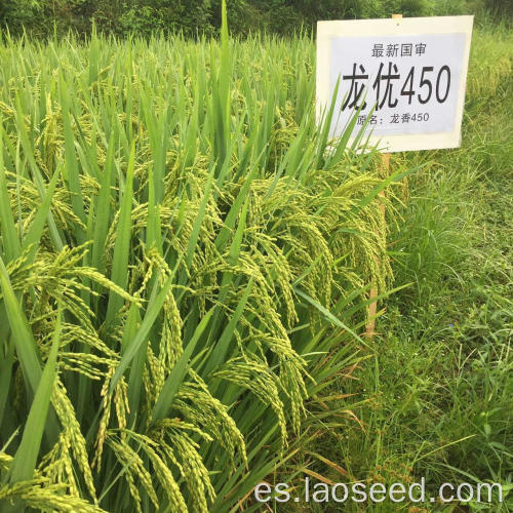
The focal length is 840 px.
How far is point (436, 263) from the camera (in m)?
2.898
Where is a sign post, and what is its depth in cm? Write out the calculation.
Pixel: (396, 82)
Endpoints: (368, 334), (396, 14)
Size in pixels = sqrt((396 - 368)^2 + (334 - 14)^2) = 321 px
Actual size ≈ 102.5 cm
Distance = focal length * actual size / size in pixels = 840 * 102.5 / 321 = 268.2 cm
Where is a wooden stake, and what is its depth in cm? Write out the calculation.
Pixel: (375, 291)
Endpoints: (368, 338), (396, 14)
Size in pixels = sqrt((396 - 368)^2 + (338 - 14)^2) = 325 px
Actual size ≈ 97.6 cm
Distance = focal length * actual size / size in pixels = 840 * 97.6 / 325 = 252.3 cm
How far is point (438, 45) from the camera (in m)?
2.707
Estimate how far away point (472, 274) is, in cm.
291.8
